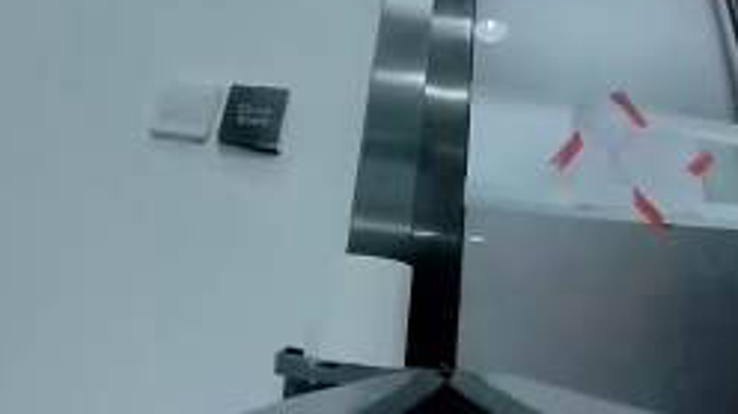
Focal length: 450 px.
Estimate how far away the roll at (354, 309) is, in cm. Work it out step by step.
True size ~ 9.1 cm
Edge pixels: (321, 305), (407, 316)
Size in pixels = sqrt((407 - 321)**2 + (316 - 305)**2) = 87 px
Distance from the camera = focal length * true size / size in pixels = 450 * 9.1 / 87 = 47.1 cm
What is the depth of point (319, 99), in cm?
62.0
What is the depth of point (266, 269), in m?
0.536
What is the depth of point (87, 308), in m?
0.477
